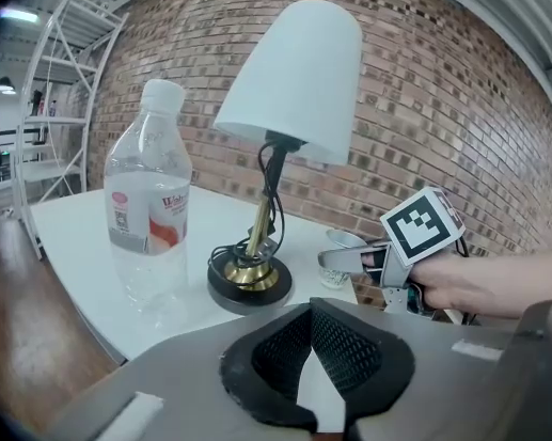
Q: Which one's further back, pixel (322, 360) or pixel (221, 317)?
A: pixel (221, 317)
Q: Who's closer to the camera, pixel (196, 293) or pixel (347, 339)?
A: pixel (347, 339)
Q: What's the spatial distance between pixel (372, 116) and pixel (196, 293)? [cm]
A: 71.7 centimeters
